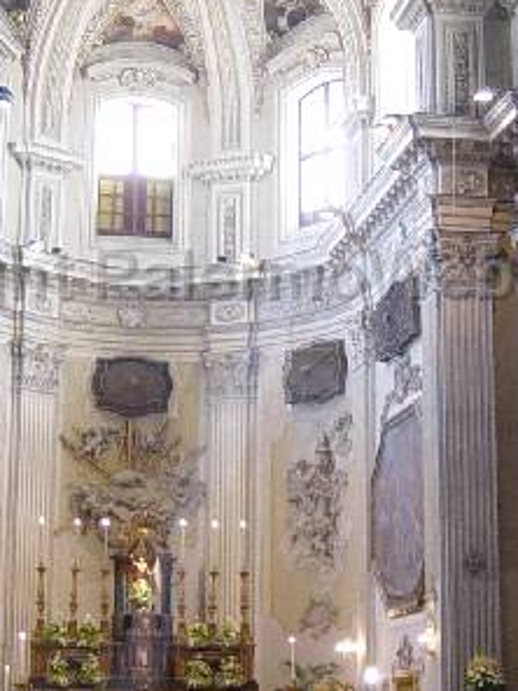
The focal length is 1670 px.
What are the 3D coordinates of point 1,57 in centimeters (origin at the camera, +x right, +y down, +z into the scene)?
(-489, -547, 3146)

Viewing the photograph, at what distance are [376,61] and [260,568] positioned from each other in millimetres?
9267

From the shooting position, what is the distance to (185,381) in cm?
3203

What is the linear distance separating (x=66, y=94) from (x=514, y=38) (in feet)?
36.2

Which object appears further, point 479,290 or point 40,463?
point 40,463

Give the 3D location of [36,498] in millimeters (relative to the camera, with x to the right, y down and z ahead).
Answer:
(-4019, 2751, 30242)

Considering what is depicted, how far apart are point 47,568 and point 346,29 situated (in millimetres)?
11014

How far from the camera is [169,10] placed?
108 ft

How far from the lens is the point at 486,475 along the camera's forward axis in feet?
74.3

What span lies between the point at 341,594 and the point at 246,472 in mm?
3179

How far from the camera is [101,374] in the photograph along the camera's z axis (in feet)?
104

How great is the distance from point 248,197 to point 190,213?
1.28m

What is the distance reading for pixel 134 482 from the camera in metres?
31.3

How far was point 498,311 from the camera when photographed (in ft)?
76.8

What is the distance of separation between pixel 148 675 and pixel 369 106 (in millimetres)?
10497

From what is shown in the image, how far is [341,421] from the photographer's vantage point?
29570 mm

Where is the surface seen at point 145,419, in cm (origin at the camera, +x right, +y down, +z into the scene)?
(-215, 139, 3176)

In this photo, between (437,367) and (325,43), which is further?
(325,43)

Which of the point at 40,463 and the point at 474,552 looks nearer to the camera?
the point at 474,552

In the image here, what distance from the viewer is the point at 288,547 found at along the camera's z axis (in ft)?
99.3

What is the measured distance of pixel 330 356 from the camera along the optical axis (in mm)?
29989
